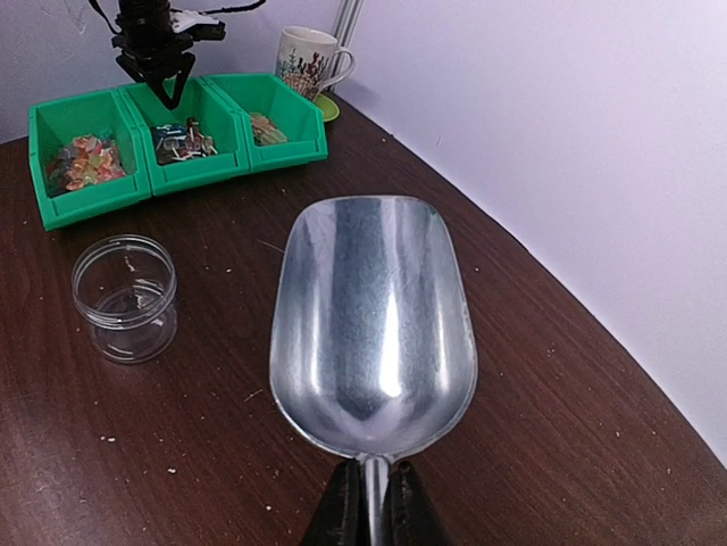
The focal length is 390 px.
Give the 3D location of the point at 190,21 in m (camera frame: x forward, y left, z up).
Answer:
(0.362, 0.215, 0.300)

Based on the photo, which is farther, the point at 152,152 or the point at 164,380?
the point at 152,152

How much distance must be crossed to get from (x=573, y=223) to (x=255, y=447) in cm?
51.6

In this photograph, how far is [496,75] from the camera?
1.751ft

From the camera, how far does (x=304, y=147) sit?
486 mm

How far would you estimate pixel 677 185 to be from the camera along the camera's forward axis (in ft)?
1.29

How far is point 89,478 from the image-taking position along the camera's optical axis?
190mm

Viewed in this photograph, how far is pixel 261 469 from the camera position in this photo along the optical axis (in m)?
0.25

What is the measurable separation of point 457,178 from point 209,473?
1.913ft

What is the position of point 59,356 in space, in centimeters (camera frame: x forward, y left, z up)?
(23.7, 25.1, -7.0)

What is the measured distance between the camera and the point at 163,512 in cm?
19.8

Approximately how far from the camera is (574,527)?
0.27 meters

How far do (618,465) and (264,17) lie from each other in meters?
0.87

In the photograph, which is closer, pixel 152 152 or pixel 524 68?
pixel 152 152

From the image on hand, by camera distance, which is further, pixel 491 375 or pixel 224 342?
pixel 491 375

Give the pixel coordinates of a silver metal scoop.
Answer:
[374, 308]

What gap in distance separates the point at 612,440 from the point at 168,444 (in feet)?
1.49

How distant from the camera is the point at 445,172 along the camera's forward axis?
0.66 metres
